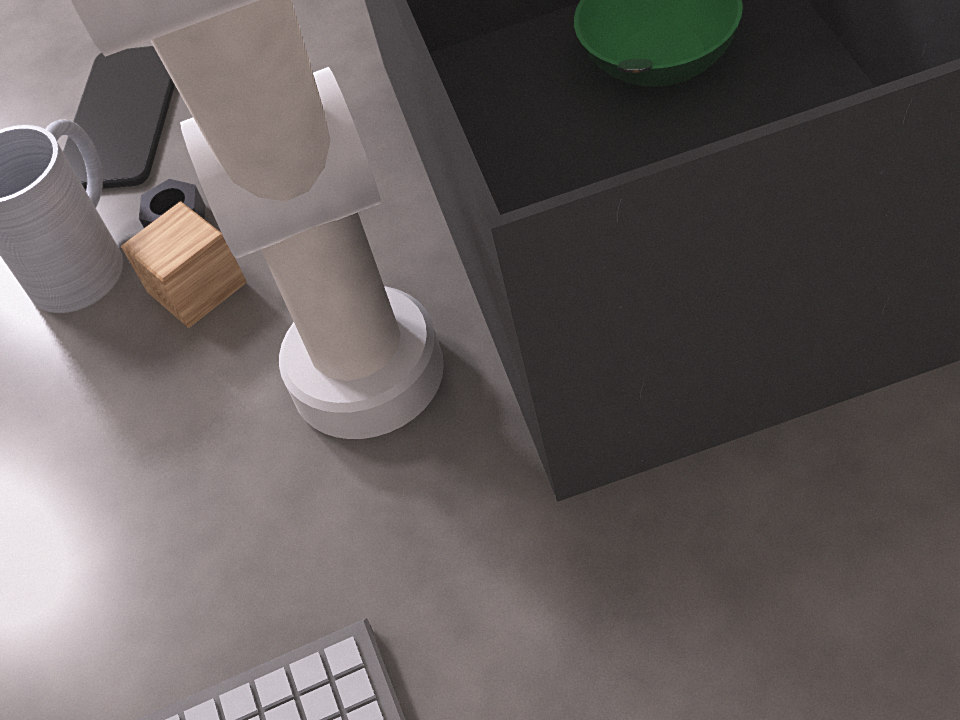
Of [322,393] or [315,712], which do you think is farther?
[322,393]

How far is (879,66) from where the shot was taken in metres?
0.844

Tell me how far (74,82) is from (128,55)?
4.8 cm

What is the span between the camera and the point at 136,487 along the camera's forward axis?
2.534ft

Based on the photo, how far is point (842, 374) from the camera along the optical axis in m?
0.704

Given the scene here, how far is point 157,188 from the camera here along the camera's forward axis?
89.7cm

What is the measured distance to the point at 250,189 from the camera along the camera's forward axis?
0.611 metres

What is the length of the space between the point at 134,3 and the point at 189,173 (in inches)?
21.34

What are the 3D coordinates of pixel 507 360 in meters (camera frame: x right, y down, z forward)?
(0.015, 0.000, 0.726)

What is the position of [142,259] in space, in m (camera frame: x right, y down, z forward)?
(-0.210, -0.062, 0.817)

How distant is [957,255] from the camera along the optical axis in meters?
0.653

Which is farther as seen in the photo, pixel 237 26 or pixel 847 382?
pixel 847 382

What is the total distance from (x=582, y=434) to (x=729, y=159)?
180 millimetres

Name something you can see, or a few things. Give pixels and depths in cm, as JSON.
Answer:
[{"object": "mug", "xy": [54, 219], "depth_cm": 81.3}, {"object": "cube", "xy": [184, 264], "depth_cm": 80.9}]

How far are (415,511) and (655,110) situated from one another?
0.333m

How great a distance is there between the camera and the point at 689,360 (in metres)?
0.654

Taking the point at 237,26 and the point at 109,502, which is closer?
the point at 237,26

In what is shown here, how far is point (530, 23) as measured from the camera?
0.961 m
